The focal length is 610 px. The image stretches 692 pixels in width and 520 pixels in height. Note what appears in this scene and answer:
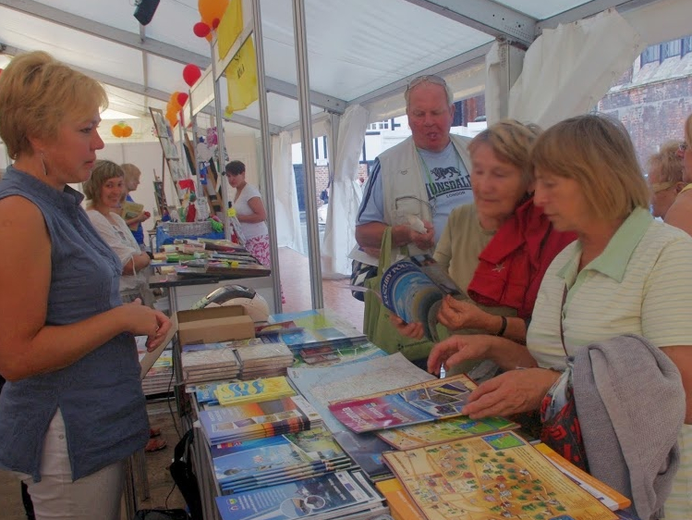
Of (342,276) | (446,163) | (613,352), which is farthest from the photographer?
(342,276)

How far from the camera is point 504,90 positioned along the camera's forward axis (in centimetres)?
350

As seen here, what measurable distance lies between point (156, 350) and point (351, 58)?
15.9ft

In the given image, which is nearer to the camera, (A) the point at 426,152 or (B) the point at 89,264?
(B) the point at 89,264

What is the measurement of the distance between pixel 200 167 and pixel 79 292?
408 centimetres

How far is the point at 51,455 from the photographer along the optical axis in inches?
52.3

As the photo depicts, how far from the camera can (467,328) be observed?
1.59 m

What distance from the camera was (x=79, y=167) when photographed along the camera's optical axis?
1331 millimetres

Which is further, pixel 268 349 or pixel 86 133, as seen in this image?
pixel 268 349

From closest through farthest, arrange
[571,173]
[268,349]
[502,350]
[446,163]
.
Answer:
[571,173] < [502,350] < [268,349] < [446,163]

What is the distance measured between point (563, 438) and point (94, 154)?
3.79 ft

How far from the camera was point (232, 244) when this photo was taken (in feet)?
14.9

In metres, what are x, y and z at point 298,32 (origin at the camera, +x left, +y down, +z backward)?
(0.21, -1.04, -2.83)

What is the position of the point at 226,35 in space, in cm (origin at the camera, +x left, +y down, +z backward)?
(74, -139, -387)

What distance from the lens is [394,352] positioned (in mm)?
1918

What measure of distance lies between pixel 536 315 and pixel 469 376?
0.33 meters

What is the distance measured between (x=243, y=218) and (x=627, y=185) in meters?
4.55

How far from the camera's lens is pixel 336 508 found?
94 cm

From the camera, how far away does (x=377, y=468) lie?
107 centimetres

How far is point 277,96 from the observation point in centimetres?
860

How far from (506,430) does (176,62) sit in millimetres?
8285

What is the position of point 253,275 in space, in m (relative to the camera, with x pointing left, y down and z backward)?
(0.56, 0.09, -3.73)

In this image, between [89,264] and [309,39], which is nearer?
[89,264]
